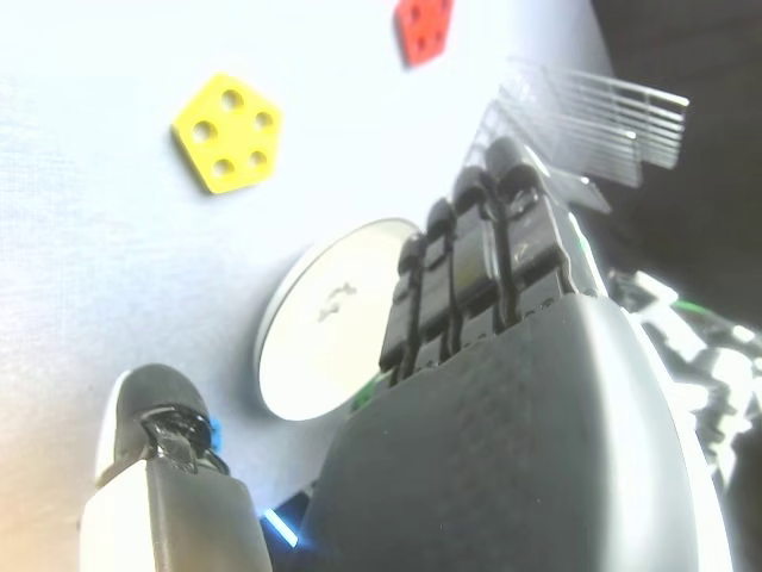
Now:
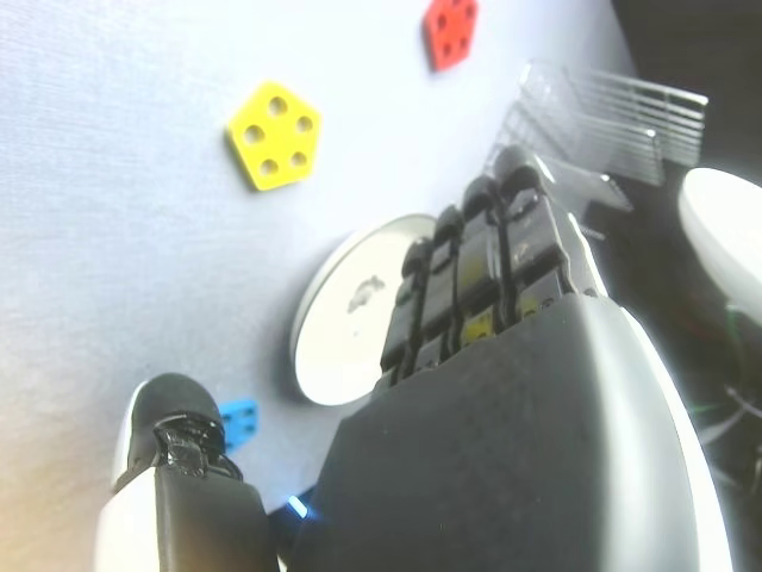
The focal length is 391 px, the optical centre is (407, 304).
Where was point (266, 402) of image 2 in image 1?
[230, 418]
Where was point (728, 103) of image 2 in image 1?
[705, 104]
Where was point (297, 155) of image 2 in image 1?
[255, 154]
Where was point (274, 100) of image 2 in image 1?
[227, 94]
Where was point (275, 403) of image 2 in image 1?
[240, 419]
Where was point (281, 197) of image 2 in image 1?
[238, 200]
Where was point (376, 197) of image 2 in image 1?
[347, 199]
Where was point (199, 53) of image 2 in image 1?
[137, 40]
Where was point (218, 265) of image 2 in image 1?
[167, 275]
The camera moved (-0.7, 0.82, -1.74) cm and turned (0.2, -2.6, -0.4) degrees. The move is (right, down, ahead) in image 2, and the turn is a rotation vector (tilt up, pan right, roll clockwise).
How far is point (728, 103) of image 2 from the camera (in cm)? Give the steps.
Same point in image 1: (705, 104)
Lens distortion: small
Without the rotation = (705, 104) rotated by (-0.2, 2.6, 0.4) degrees = (735, 101)
Disparity in x = 735 − 728 = 7 px, too small to triangulate
Depth ≈ 56.8 cm
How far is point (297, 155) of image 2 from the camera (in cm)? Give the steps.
Same point in image 1: (255, 154)
Lens distortion: small
Without the rotation = (255, 154) rotated by (-0.2, 2.6, 0.4) degrees = (276, 157)
Disparity in x = 276 − 297 = -21 px
Pixels from centre = 276 − 407 = -131 px
Depth = (focal length × move right − pixels from centre × move ahead) / disparity = (391 × (-0.7) − (-131) × (-1.74)) / (-21) = (-273.7 − 227.94) / (-21) = -501.64 / (-21) = 23.9 cm
